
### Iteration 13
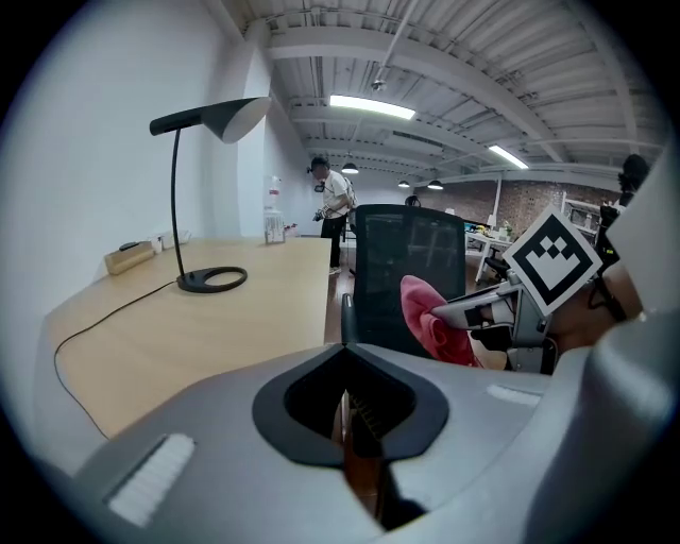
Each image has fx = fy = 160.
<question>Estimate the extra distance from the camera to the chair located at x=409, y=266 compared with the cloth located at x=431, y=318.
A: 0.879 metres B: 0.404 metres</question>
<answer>B</answer>
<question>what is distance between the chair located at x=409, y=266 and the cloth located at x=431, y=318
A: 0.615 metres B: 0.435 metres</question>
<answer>B</answer>
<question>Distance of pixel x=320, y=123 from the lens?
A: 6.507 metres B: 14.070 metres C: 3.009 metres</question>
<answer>C</answer>

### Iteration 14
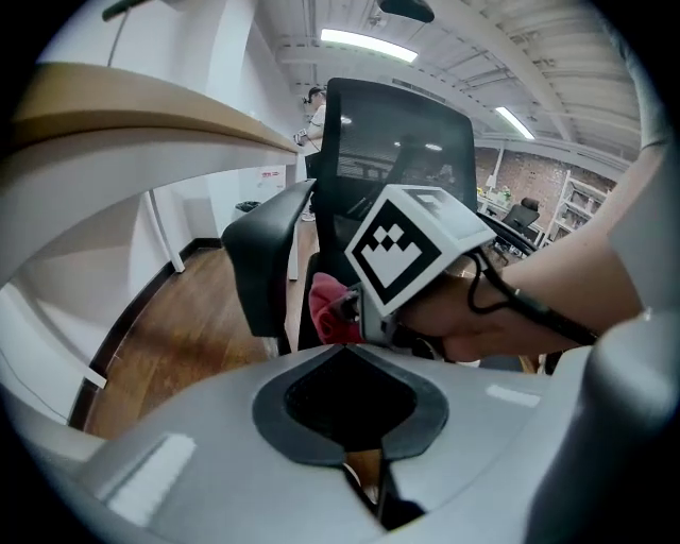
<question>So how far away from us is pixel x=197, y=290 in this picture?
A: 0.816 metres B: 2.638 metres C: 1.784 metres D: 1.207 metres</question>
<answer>A</answer>
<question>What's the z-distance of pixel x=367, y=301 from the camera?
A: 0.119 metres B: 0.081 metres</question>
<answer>A</answer>
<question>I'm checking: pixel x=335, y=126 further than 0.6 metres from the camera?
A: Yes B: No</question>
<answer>B</answer>
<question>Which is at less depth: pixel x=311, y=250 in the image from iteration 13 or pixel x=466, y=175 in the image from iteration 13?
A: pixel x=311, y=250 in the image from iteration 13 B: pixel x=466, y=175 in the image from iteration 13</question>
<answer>A</answer>
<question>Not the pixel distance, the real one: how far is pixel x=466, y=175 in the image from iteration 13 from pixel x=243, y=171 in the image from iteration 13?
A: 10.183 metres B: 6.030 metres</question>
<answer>B</answer>
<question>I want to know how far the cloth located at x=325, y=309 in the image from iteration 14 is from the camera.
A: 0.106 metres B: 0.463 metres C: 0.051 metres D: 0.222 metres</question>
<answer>D</answer>
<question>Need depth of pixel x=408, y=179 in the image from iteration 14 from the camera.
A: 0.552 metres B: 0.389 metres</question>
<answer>B</answer>
